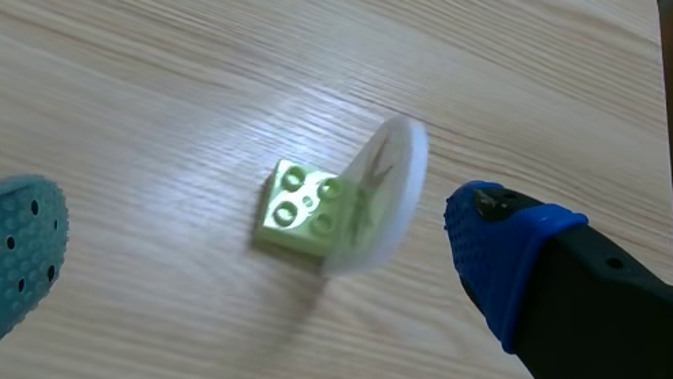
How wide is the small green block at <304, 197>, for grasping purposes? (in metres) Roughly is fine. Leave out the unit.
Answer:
0.03
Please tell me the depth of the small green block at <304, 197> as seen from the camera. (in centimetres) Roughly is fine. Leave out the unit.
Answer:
23
